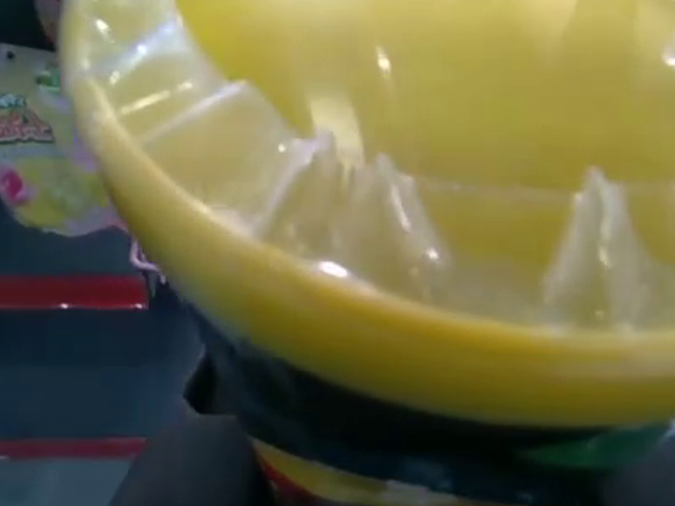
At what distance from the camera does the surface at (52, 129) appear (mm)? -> ~560 mm
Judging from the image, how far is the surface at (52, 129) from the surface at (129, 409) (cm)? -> ~54.3 cm
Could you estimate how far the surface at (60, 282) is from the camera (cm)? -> ~63.1 cm
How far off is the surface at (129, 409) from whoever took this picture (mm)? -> ~939 mm
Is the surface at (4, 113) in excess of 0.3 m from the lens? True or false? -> True
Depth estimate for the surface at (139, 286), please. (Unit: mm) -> ~637 mm
